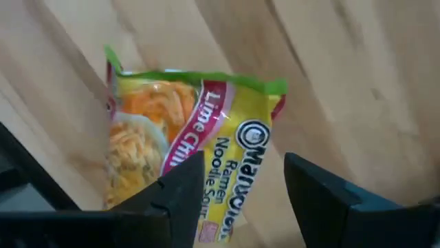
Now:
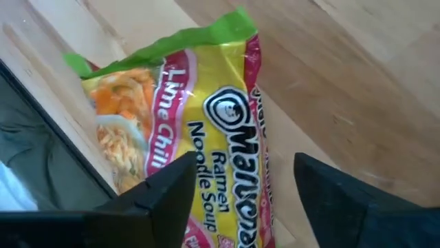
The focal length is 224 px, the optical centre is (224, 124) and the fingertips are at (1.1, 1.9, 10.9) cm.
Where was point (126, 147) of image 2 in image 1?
[142, 145]
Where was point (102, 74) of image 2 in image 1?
[138, 76]
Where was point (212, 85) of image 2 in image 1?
[245, 114]
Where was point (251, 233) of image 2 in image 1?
[235, 218]
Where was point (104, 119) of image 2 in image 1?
[132, 118]
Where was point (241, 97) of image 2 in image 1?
[267, 130]
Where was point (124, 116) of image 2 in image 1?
[151, 119]
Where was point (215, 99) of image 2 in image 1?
[247, 126]
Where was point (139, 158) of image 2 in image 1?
[156, 157]
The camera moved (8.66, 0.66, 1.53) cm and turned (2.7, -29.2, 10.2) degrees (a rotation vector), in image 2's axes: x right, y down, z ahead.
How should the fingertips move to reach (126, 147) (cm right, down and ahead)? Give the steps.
Match in image 1: (142, 145)
Lens distortion: small
Corrected for the turn = (142, 145) rotated by (-2.7, 29.2, -10.2) degrees = (265, 158)
Shift in x = 265 − 126 = 139 px
Pixels from centre = 265 − 224 = 41 px
Depth = (focal length × move right − pixels from centre × move ahead) ÷ shift = (224 × 8.66 − 41 × 1.53) ÷ 139 = (1939.84 − 62.73) ÷ 139 = 1877.11 ÷ 139 = 13.5 cm
Right of the camera = (x − centre x) × depth ÷ focal length = (126 − 224) × 13.5 ÷ 224 = -5.9 cm
Down from the camera = (y − centre y) × depth ÷ focal length = (147 − 124) × 13.5 ÷ 224 = 1.4 cm
Offset = (right, down, depth) − fingertips = (-5.9, 1.4, 13.5) − (1.1, 1.9, 10.9) = (-7.0, -0.5, 2.6) cm
If I closed now, would that point be between the fingertips? no
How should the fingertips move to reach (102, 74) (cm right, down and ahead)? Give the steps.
Match in image 1: (138, 76)
Lens distortion: small
Corrected for the turn = (138, 76) rotated by (-2.7, 29.2, -10.2) degrees = (250, 95)
Shift in x = 250 − 102 = 148 px
Pixels from centre = 250 − 224 = 26 px
Depth = (focal length × move right − pixels from centre × move ahead) ÷ shift = (224 × 8.66 − 26 × 1.53) ÷ 148 = (1939.84 − 39.78) ÷ 148 = 1900.06 ÷ 148 = 12.8 cm
Right of the camera = (x − centre x) × depth ÷ focal length = (102 − 224) × 12.8 ÷ 224 = -7.0 cm
Down from the camera = (y − centre y) × depth ÷ focal length = (74 − 124) × 12.8 ÷ 224 = -2.9 cm
Offset = (right, down, depth) − fingertips = (-7.0, -2.9, 12.8) − (1.1, 1.9, 10.9) = (-8.1, -4.8, 1.9) cm
If I closed now, would that point be between the fingertips? no
